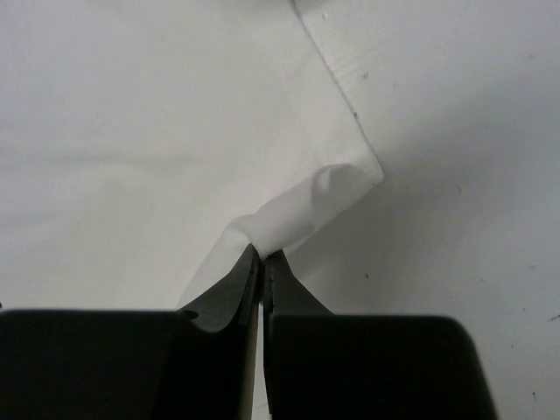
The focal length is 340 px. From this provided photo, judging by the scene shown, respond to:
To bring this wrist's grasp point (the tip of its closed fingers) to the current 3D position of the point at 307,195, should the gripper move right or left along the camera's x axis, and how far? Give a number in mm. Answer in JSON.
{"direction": "right", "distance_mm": 22}

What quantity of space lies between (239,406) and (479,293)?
0.605ft

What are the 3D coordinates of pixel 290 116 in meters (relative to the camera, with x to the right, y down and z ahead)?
(0.006, -0.057, 0.197)

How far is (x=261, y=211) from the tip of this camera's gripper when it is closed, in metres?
0.064

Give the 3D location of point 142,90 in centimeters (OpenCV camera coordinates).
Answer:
(-8.3, -7.5, 20.5)

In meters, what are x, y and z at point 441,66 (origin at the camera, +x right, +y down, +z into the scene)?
(0.086, -0.079, 0.182)

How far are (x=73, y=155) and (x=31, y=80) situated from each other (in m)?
0.052

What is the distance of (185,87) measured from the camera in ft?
0.660

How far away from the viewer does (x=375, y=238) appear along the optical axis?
20.7cm

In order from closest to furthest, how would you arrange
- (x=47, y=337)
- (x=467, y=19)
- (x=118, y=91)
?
(x=47, y=337) < (x=467, y=19) < (x=118, y=91)

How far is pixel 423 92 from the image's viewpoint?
18.5 cm

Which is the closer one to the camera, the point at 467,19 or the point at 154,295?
the point at 467,19

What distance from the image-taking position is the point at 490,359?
21.6 cm

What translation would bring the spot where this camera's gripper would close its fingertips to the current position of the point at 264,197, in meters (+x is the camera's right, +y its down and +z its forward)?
(-0.003, -0.027, 0.060)

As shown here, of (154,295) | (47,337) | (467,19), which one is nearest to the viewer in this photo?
(47,337)

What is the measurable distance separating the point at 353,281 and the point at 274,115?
112mm

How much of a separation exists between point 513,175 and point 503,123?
0.096ft

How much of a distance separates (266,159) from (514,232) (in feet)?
0.493

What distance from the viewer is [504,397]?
220mm

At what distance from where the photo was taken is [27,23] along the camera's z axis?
0.205m

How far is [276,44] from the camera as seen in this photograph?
0.622 feet

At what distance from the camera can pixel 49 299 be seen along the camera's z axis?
0.811 feet

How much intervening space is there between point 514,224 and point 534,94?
71 millimetres

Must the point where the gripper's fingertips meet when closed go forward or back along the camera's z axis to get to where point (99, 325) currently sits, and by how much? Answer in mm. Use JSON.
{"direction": "back", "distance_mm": 117}

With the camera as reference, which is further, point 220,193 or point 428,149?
point 220,193

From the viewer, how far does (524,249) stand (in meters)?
0.197
